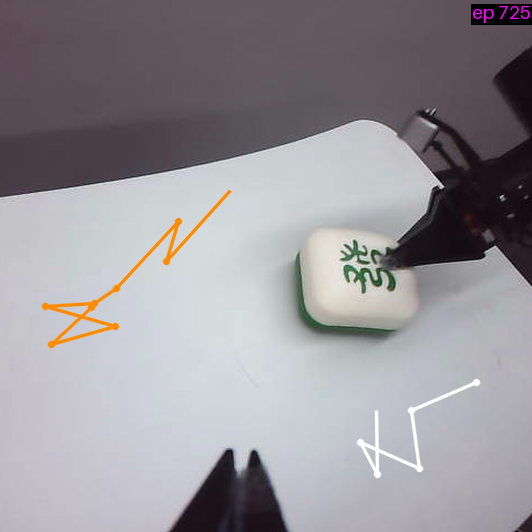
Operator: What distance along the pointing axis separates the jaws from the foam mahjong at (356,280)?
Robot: Roughly 30.4 cm
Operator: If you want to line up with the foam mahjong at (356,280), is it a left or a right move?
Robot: Right
